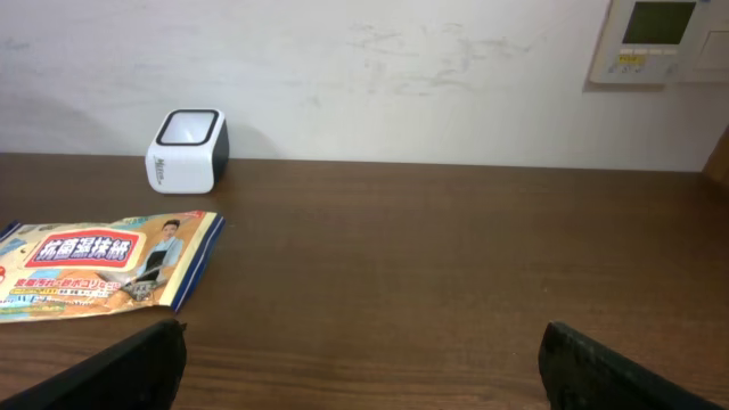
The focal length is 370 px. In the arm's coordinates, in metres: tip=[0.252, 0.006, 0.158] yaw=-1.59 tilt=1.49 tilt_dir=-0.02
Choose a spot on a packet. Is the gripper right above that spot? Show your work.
Packet: at (82, 269)
Where the gripper would land: below the picture
Offset right in the picture ≈ -0.249 m
Offset up in the picture ≈ 0.188 m
Picture right, in the arm's axes = (cos(yaw), sin(yaw)) = (cos(-1.59), sin(-1.59)) = (-0.019, -1.000)
Picture up, in the arm's axes = (-sin(yaw), cos(yaw)) = (1.000, -0.019)
Move = offset right · picture right + offset up · picture up = -0.249 · (-0.019, -1.000) + 0.188 · (1.000, -0.019) = (0.193, 0.245) m
Target = tip + move = (0.252, 0.006) + (0.193, 0.245) = (0.445, 0.251) m
Distance to move = √(0.193² + 0.245²) = 0.312 m
Lined up (within 0.02 m)? 0.312 ≥ 0.02, so no
